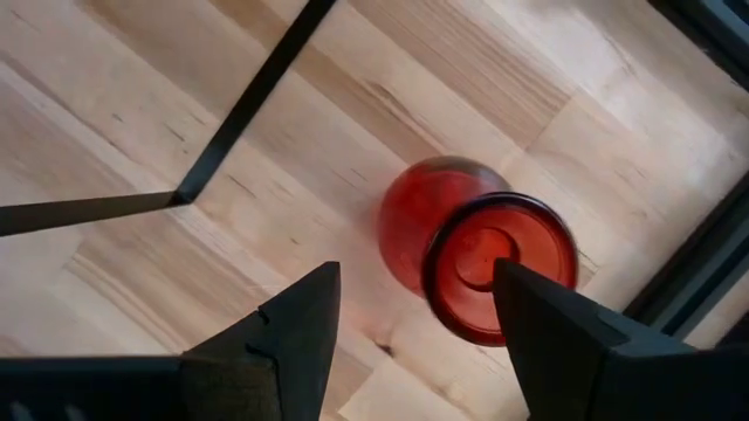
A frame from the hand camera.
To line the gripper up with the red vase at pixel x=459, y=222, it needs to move 11 millimetres to the right.
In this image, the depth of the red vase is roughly 105 millimetres.
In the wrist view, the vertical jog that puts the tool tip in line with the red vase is 16 millimetres up.
